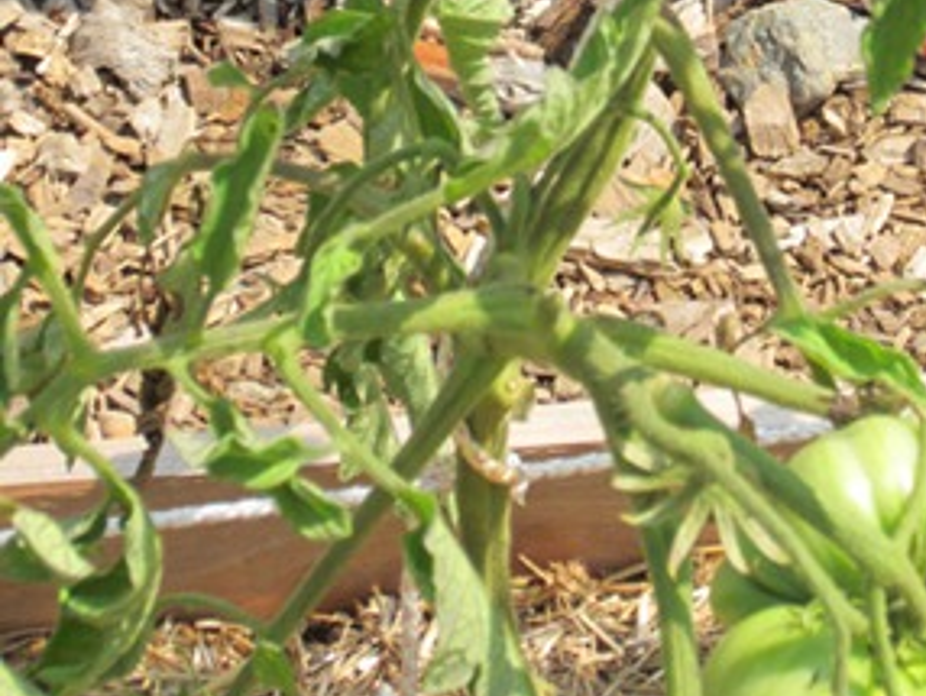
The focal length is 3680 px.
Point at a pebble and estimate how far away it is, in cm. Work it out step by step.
Location: (791, 50)
Endpoints: (723, 63), (859, 40)
Size in the image = √((859 - 723)² + (63 - 40)²) = 138 px
Real size ≈ 5.5 cm
Depth = focal length × real size / size in the image = 3680 × 5.5 / 138 = 146.7 cm
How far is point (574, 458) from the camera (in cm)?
117.2
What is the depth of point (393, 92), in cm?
90.2
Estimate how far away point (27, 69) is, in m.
1.498
